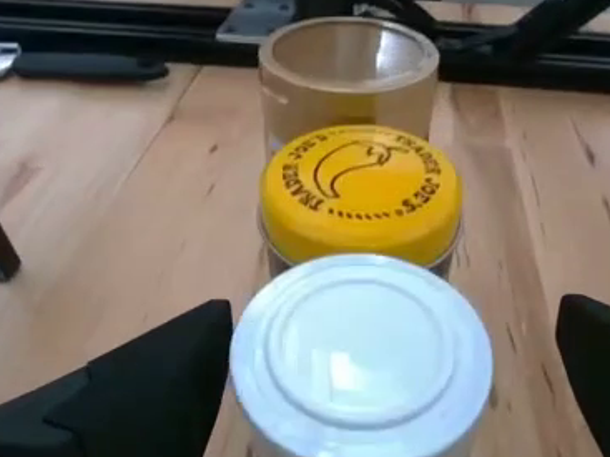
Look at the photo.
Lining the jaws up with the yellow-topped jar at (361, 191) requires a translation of 8 millimetres to the left and 21 millimetres up.
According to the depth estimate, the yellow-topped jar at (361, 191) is 124 millimetres from the camera.
